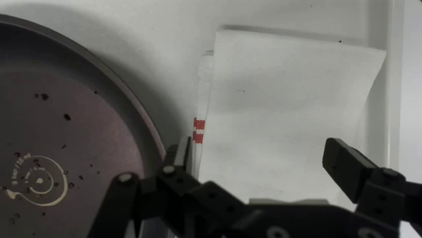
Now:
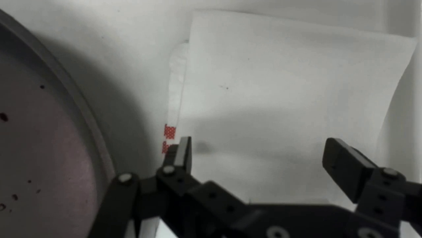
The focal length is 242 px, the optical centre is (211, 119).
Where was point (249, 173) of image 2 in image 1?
[260, 153]
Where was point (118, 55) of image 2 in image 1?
[154, 64]
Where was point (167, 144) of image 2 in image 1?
[197, 133]
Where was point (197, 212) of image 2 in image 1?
on the gripper
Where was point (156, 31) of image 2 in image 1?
[183, 44]
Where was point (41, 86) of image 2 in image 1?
[95, 92]
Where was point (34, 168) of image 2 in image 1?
[93, 155]
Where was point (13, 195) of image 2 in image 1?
[79, 176]
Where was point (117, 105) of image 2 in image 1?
[155, 104]
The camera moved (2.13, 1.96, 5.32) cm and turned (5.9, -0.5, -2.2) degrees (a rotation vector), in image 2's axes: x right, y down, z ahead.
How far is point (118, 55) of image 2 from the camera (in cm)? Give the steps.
In image 1: (154, 64)
Lens distortion: small
With the camera's turn undone = (154, 64) rotated by (-5.9, 0.5, 2.2) degrees = (159, 88)
Disparity in x = 159 - 118 = 41 px
Pixels from centre = 159 - 211 = -52 px
Depth = (focal length * move right - pixels from centre * move ahead) / disparity = (242 * 2.13 - (-52) * 5.32) / 41 = (515.46 - (-276.64)) / 41 = 792.1 / 41 = 19.3 cm
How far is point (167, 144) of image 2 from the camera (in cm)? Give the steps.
In image 1: (197, 133)
Lens distortion: small
With the camera's turn undone = (197, 133) rotated by (-5.9, 0.5, 2.2) degrees = (198, 158)
Disparity in x = 198 - 167 = 31 px
Pixels from centre = 198 - 211 = -13 px
Depth = (focal length * move right - pixels from centre * move ahead) / disparity = (242 * 2.13 - (-13) * 5.32) / 31 = (515.46 - (-69.16)) / 31 = 584.62 / 31 = 18.9 cm
